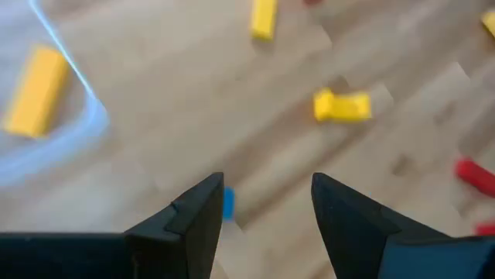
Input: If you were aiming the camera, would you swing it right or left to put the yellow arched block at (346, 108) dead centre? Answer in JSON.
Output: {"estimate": "right"}
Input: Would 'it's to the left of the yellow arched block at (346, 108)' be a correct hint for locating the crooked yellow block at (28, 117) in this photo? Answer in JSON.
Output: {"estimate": "yes"}
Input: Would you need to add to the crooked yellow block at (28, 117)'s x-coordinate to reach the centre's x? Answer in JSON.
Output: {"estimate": "yes"}
